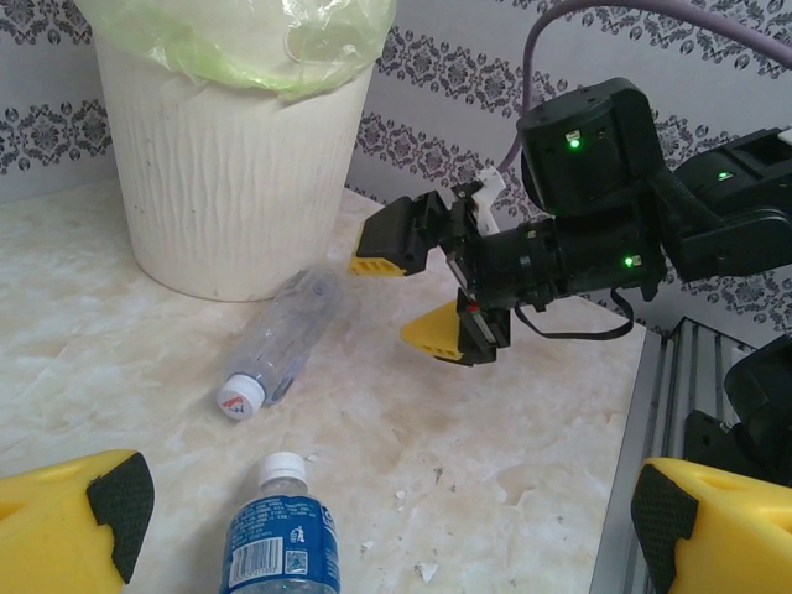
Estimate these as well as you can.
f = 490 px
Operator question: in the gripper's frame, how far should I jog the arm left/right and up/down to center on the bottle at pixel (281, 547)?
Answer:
2.3 in to the left, 6.1 in down
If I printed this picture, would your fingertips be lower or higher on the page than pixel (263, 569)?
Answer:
higher
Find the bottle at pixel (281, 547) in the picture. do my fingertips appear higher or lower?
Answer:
higher
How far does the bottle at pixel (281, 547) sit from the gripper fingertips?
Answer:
7.6 in
